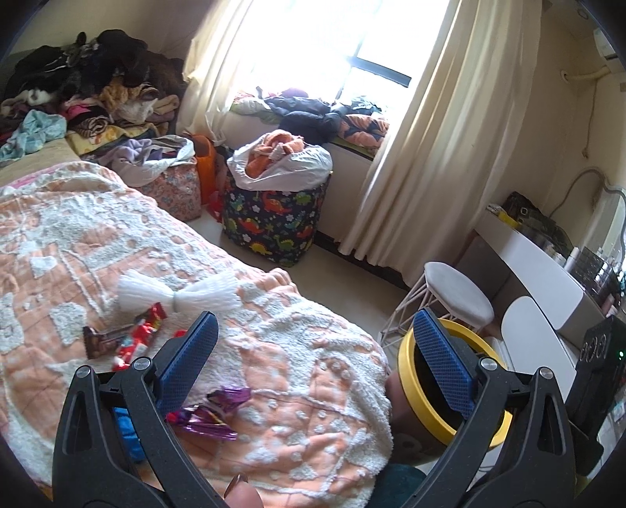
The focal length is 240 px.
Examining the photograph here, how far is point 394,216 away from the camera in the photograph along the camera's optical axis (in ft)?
4.01

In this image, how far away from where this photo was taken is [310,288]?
3.946 ft

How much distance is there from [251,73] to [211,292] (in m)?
2.12

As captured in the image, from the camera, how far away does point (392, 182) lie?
1.16 meters

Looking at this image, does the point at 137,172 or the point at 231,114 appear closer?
the point at 137,172

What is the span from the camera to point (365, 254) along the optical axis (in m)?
1.37

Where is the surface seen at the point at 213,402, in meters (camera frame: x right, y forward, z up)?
(-0.083, 0.159, -0.129)

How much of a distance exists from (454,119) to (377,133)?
18.10 inches

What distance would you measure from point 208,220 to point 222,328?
126.9cm

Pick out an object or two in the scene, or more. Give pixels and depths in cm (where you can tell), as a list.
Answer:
- dinosaur-print laundry bag [274,215]: 108.9 cm
- purple foil wrapper [213,414]: 14.8 cm
- floral bag [176,188]: 109.6 cm
- brown wrapper [100,340]
- white tassel [193,297]: 23.3 cm
- red wrapper [147,326]: 18.9 cm

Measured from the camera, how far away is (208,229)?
1.30 metres

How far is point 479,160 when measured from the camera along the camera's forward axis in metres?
0.95

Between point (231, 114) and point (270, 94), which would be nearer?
point (231, 114)

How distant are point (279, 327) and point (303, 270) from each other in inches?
39.85

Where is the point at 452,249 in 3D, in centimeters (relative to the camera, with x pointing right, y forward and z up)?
(80.3, 122.5, -0.2)

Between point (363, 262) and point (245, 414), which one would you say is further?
point (363, 262)

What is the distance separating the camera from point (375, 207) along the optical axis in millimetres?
1234

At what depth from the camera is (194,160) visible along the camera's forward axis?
1218 mm
